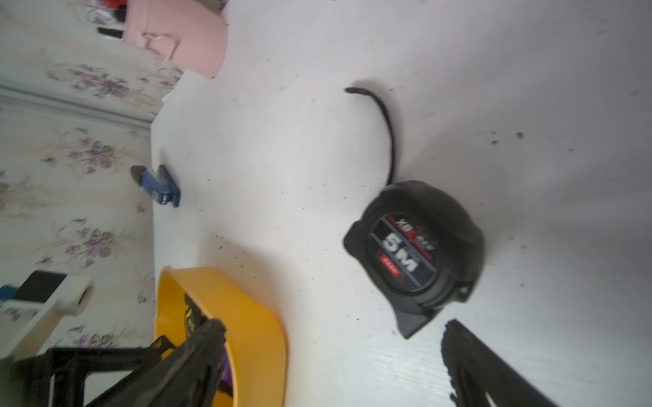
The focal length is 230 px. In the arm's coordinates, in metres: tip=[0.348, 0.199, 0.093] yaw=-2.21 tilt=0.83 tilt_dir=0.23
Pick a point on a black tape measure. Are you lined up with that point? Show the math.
Black tape measure: pixel (415, 240)
Where the gripper would land if lowered straight down: (384, 297)
Gap right in the image ≈ 0.019 m
Gap up in the image ≈ 0.033 m
Image right, in the arm's axes = (cos(yaw), sin(yaw)) = (cos(-2.21), sin(-2.21)) = (-0.597, -0.803)
Image up, in the arm's axes = (-sin(yaw), cos(yaw)) = (0.803, -0.597)
Move = gap right · image right + gap up · image up = 0.019 · (-0.597, -0.803) + 0.033 · (0.803, -0.597) = (0.015, -0.035) m
Goal = tip + move = (0.348, 0.199) + (0.015, -0.035) = (0.363, 0.164) m
Length of the move = √(0.015² + (-0.035)²) = 0.038 m
Lined up (within 0.02 m)? 0.038 ≥ 0.02, so no
